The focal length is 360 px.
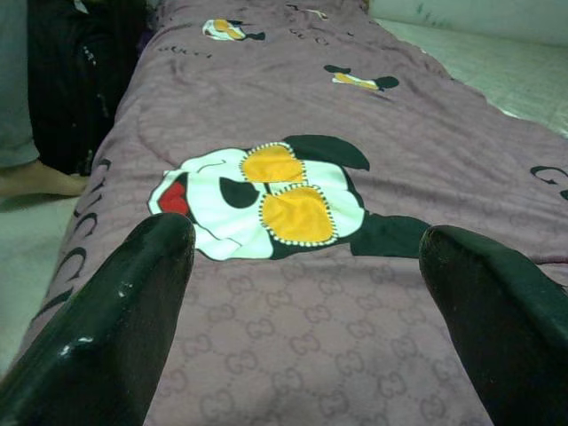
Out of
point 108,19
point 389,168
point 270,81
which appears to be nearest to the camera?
point 389,168

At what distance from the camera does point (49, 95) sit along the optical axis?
0.841 m

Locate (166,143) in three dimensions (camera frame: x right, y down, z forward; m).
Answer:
(-0.130, -0.073, 0.390)

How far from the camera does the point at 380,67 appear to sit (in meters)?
0.744

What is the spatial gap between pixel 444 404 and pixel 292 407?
0.084 meters

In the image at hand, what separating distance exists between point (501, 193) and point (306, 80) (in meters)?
0.364

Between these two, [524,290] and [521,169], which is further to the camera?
[521,169]

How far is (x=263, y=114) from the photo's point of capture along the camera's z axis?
19.02 inches

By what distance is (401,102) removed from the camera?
1.929 ft

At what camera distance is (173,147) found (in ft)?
1.260

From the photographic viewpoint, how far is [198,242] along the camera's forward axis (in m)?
0.276

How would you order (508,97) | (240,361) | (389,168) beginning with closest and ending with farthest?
(240,361)
(389,168)
(508,97)

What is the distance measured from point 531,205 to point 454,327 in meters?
0.374

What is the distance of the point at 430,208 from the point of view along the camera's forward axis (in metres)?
0.348

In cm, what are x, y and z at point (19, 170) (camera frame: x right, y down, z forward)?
(-57.9, -8.7, 78.2)

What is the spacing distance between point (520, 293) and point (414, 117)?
1.725ft

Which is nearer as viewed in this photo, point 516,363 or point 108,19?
point 516,363

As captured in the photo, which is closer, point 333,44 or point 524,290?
point 524,290

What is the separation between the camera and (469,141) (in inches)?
19.38

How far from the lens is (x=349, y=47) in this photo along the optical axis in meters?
0.826

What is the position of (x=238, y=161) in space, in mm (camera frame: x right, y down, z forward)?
(-50, -52, 374)

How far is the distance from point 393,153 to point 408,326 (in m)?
0.276

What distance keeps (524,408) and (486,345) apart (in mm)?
12
